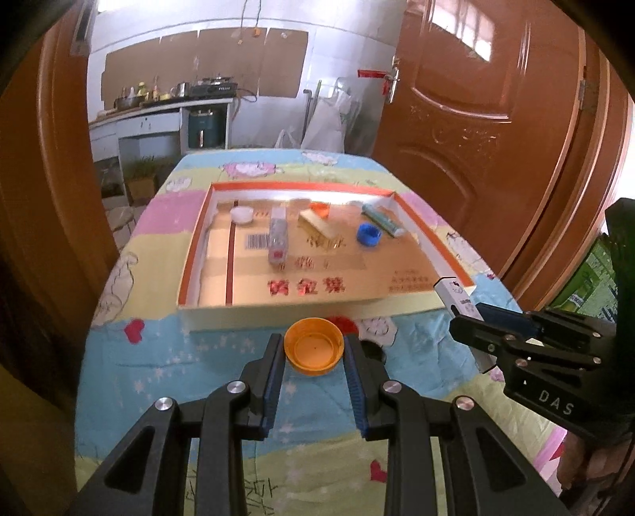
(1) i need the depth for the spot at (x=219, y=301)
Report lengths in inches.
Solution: 8.2in
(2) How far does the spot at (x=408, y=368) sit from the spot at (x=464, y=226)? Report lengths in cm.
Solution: 62.6cm
